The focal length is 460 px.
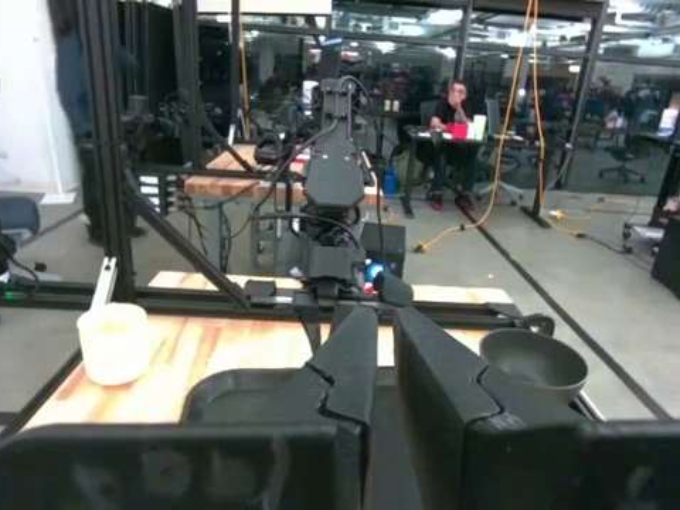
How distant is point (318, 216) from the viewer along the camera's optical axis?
497 millimetres

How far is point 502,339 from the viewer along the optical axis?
0.688m

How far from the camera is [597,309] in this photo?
253.5 centimetres

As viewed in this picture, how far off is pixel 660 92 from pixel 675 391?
3.349 metres

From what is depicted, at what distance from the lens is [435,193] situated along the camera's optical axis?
4015mm

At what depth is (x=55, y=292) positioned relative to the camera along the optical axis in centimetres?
83.1

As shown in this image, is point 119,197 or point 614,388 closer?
point 119,197

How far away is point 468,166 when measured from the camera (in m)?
3.774

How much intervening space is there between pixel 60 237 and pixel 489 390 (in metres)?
3.479

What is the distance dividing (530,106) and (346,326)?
4.475 metres

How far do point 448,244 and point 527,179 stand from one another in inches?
55.01

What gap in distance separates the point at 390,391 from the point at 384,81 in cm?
381.1

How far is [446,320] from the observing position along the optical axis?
2.758ft

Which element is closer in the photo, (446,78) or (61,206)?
(61,206)

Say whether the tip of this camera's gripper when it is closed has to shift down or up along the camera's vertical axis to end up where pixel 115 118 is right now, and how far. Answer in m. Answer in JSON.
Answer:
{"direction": "up", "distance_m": 0.226}

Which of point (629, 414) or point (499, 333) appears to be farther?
point (629, 414)

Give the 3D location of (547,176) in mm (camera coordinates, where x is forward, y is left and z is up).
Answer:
(4290, -1961, 743)

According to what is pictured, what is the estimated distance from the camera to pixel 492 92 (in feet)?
13.302

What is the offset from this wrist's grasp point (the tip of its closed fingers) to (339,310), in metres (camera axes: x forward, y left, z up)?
(0.390, 0.013, -0.043)

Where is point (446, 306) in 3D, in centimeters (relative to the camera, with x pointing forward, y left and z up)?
(88.3, -20.6, -9.9)

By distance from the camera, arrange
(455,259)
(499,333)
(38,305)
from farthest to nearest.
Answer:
(455,259) → (38,305) → (499,333)

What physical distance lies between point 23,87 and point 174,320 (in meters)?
3.489

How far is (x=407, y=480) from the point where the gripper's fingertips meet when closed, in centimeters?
47.2

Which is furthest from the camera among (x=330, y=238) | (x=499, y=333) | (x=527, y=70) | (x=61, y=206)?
(x=527, y=70)

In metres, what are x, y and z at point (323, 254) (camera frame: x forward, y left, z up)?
(0.498, 0.017, 0.001)

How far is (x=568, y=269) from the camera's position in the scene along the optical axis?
304.0cm

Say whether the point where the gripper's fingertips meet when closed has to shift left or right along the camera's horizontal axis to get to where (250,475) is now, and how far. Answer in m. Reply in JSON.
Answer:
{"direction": "left", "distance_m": 0.020}
